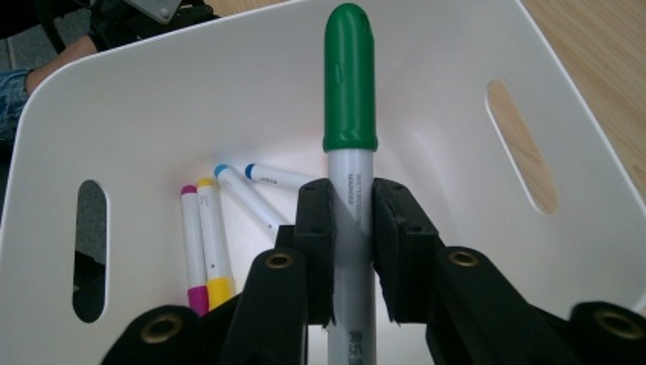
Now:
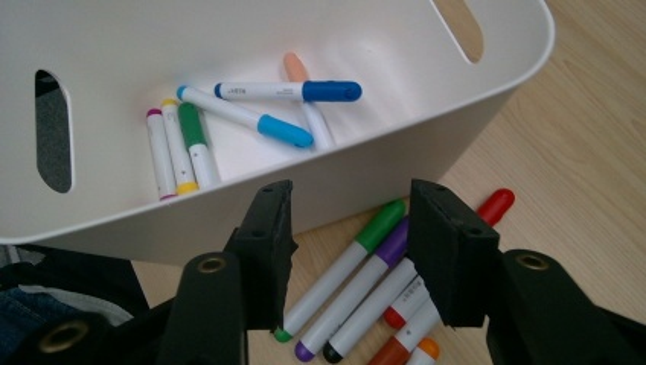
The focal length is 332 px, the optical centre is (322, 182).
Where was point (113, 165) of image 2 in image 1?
[145, 261]
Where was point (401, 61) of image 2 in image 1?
[450, 161]
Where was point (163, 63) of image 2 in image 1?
[203, 145]
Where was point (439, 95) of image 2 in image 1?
[492, 217]
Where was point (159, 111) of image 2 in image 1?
[194, 190]
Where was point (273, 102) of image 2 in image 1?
hidden
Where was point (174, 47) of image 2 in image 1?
[215, 133]
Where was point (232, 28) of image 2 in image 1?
[275, 117]
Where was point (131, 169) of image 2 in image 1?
[162, 258]
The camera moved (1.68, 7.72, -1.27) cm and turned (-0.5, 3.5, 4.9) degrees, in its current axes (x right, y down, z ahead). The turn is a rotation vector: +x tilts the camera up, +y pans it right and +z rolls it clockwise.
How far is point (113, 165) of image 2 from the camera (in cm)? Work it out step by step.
Same point in image 1: (145, 261)
Lens distortion: small
With the camera's turn undone = (145, 261) rotated by (0.5, -3.5, -4.9) degrees = (126, 277)
Parallax in y = 277 - 165 = 112 px
Pixels from centre = 277 - 182 = 95 px
Depth = (focal length * move down - pixels from centre * move ahead) / parallax = (332 * 7.72 - 95 * (-1.27)) / 112 = (2563.04 - (-120.65)) / 112 = 2683.69 / 112 = 24.0 cm
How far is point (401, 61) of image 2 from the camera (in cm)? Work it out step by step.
Same point in image 1: (450, 161)
Lens distortion: small
With the camera's turn undone = (450, 161) rotated by (0.5, -3.5, -4.9) degrees = (425, 149)
Parallax in y = 149 - 61 = 88 px
Pixels from centre = 149 - 182 = -33 px
Depth = (focal length * move down - pixels from centre * move ahead) / parallax = (332 * 7.72 - (-33) * (-1.27)) / 88 = (2563.04 - 41.91) / 88 = 2521.13 / 88 = 28.6 cm
